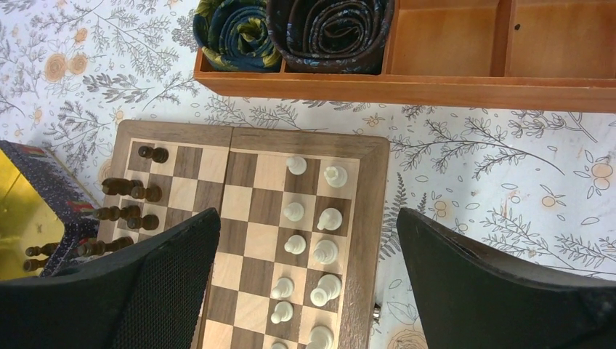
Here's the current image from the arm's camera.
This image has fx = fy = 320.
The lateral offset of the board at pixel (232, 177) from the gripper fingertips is 3 inches to the left.
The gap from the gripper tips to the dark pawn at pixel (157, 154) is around 9 inches.
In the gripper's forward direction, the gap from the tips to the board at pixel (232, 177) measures 4 inches.
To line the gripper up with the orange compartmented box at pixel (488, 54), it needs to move 6 inches to the right.
